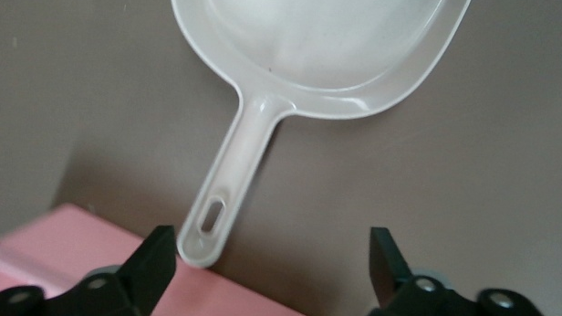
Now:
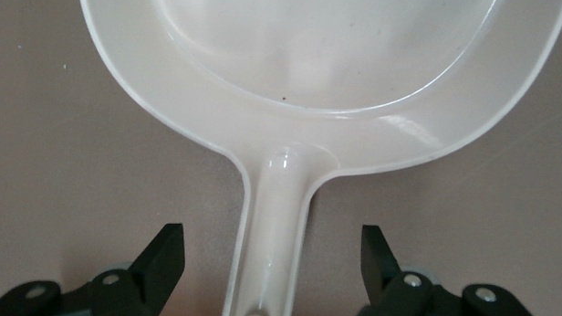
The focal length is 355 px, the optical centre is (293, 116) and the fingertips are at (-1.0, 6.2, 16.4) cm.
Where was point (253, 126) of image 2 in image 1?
[247, 80]
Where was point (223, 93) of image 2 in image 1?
[231, 55]
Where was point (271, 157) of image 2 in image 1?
[256, 97]
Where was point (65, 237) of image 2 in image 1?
[82, 131]
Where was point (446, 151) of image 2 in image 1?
[371, 113]
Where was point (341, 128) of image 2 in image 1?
[302, 97]
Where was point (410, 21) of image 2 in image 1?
[360, 42]
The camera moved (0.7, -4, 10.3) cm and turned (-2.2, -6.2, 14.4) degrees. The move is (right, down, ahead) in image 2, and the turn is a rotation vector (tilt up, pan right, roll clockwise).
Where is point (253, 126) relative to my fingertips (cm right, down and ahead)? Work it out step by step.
In image 1: (247, 80)
Lens distortion: small
With the camera's turn undone = (247, 80) rotated by (2.2, 6.2, -14.4) degrees = (276, 74)
Shift in y = 74 - 126 = -52 px
Pixels from centre = 74 - 116 = -42 px
Depth = (focal length * move down - pixels from centre * move ahead) / shift = (355 * (-4) - (-42) * 10.3) / (-52) = (-1420 - (-432.6)) / (-52) = -987.4 / (-52) = 19.0 cm
Right of the camera = (x - centre x) * depth / focal length = (253 - 293) * 19.0 / 355 = -2.1 cm
Down from the camera = (y - centre y) * depth / focal length = (126 - 116) * 19.0 / 355 = 0.5 cm
Offset = (right, down, depth) - fingertips = (-2.1, 0.5, 19.0) - (-1.0, 6.2, 16.4) = (-1.1, -5.7, 2.6) cm
If I closed now, would that point be between the fingertips? no
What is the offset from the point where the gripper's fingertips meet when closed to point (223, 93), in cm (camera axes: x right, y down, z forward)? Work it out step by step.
In image 1: (231, 55)
Lens distortion: small
With the camera's turn undone = (231, 55) rotated by (2.2, 6.2, -14.4) degrees = (255, 54)
Shift in y = 54 - 93 = -39 px
Pixels from centre = 54 - 116 = -62 px
Depth = (focal length * move down - pixels from centre * move ahead) / shift = (355 * (-4) - (-62) * 10.3) / (-39) = (-1420 - (-638.6)) / (-39) = -781.4 / (-39) = 20.0 cm
Right of the camera = (x - centre x) * depth / focal length = (223 - 293) * 20.0 / 355 = -3.9 cm
Down from the camera = (y - centre y) * depth / focal length = (93 - 116) * 20.0 / 355 = -1.3 cm
Offset = (right, down, depth) - fingertips = (-3.9, -1.3, 20.0) - (-1.0, 6.2, 16.4) = (-2.9, -7.5, 3.6) cm
If I closed now, would that point be between the fingertips? no
